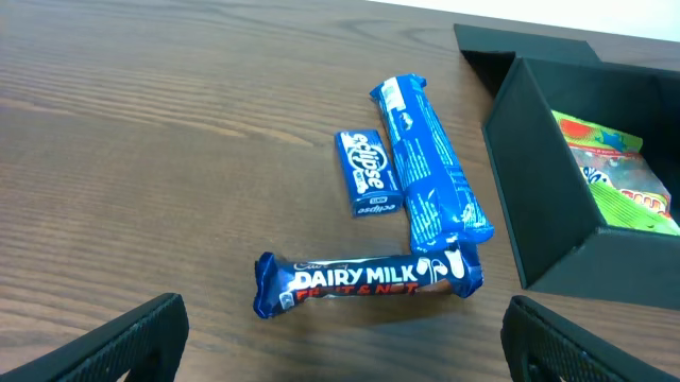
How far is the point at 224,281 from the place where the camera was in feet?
0.736

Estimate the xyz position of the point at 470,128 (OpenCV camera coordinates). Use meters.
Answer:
(0.129, -0.064, 0.350)

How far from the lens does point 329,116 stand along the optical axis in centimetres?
34.4

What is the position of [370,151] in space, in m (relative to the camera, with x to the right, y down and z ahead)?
(0.022, -0.033, 0.281)

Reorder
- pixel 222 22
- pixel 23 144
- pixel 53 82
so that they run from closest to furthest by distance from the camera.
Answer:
pixel 23 144
pixel 53 82
pixel 222 22

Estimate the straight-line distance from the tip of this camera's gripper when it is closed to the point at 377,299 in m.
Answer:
0.137

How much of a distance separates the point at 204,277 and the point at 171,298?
14.5 cm

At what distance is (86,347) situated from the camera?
0.063 m

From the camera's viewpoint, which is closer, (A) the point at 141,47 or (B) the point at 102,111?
(B) the point at 102,111

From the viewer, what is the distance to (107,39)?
40.1 centimetres

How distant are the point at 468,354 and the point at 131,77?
1.305 ft

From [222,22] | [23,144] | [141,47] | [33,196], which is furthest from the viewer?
[222,22]

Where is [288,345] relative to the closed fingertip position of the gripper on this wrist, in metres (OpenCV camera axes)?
(-0.031, 0.057, 0.107)

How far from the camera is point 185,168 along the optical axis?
283mm

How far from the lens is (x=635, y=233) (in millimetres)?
179

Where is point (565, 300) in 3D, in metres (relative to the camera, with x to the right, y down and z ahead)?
(0.154, 0.076, 0.237)

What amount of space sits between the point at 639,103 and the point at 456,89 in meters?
0.168

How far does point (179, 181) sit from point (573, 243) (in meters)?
0.277

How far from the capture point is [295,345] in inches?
7.99

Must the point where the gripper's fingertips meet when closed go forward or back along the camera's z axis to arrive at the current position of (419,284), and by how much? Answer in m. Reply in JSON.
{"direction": "forward", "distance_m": 0.121}

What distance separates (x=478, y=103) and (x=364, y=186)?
0.207m

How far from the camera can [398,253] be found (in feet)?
0.816

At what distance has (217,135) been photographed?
0.312 meters

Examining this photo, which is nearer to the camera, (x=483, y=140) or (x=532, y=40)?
(x=483, y=140)

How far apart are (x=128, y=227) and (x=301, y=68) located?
0.250 meters

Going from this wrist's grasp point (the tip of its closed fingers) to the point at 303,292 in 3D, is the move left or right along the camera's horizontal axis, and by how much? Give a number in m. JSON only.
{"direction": "left", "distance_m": 0.022}

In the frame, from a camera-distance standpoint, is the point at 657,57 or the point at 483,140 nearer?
the point at 483,140
